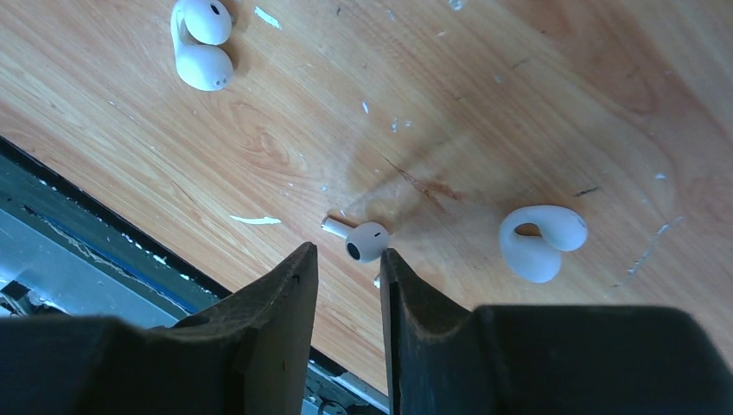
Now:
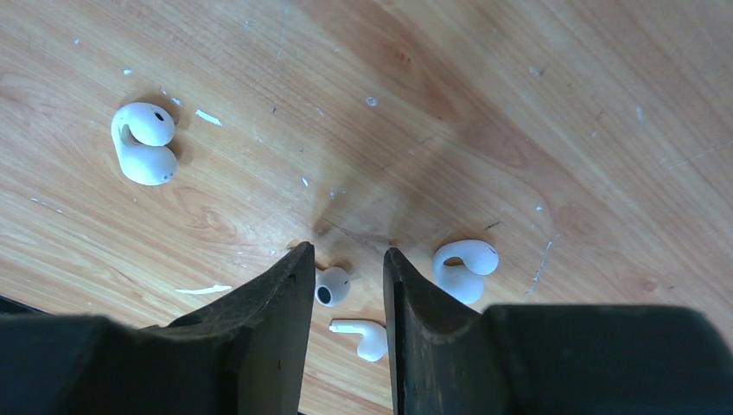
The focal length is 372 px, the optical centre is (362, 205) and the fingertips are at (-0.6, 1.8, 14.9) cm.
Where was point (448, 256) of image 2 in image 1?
[521, 221]
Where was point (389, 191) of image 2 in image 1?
[461, 130]
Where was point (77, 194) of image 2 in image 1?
[145, 100]
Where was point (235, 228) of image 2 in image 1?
[288, 156]
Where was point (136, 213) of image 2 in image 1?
[195, 127]
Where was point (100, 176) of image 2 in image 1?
[164, 83]
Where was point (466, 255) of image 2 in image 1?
[545, 224]
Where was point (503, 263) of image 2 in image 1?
[591, 242]
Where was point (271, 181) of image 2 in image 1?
[329, 103]
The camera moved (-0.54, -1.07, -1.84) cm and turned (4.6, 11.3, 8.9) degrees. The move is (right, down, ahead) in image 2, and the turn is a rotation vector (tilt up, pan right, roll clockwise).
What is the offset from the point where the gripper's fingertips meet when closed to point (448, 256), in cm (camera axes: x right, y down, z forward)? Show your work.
Match in image 1: (521, 221)
Lens distortion: small
Corrected for the turn = (521, 221) rotated by (-4.6, -11.3, -8.9) degrees = (443, 231)
Shift in y = 231 - 256 = -25 px
Pixels from centre = 231 - 205 = 26 px
Depth = (focal length · move down - pixels from centre · move ahead) / shift = (372 · (-1.07) - 26 · (-1.84)) / (-25) = (-398.04 - (-47.84)) / (-25) = -350.2 / (-25) = 14.0 cm
Right of the camera = (x - centre x) · depth / focal length = (448 - 362) · 14.0 / 372 = 3.2 cm
Down from the camera = (y - centre y) · depth / focal length = (256 - 205) · 14.0 / 372 = 1.9 cm
From the fingertips = (right, down, depth) - fingertips = (3.2, 1.9, 14.0) - (-0.6, 1.8, 14.9) = (3.8, 0.1, -0.9) cm
If I closed now, would that point be between the fingertips? maybe
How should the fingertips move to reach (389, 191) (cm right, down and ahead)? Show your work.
Match in image 1: (461, 130)
Lens distortion: small
Corrected for the turn = (461, 130) rotated by (-4.6, -11.3, -8.9) degrees = (375, 154)
Shift in y = 154 - 191 = -37 px
Pixels from centre = 154 - 205 = -51 px
Depth = (focal length · move down - pixels from centre · move ahead) / shift = (372 · (-1.07) - (-51) · (-1.84)) / (-37) = (-398.04 - 93.84) / (-37) = -491.88 / (-37) = 13.3 cm
Right of the camera = (x - centre x) · depth / focal length = (389 - 362) · 13.3 / 372 = 1.0 cm
Down from the camera = (y - centre y) · depth / focal length = (191 - 205) · 13.3 / 372 = -0.5 cm
From the fingertips = (right, down, depth) - fingertips = (1.0, -0.5, 13.3) - (-0.6, 1.8, 14.9) = (1.6, -2.3, -1.6) cm
If I closed now, would that point be between the fingertips? no
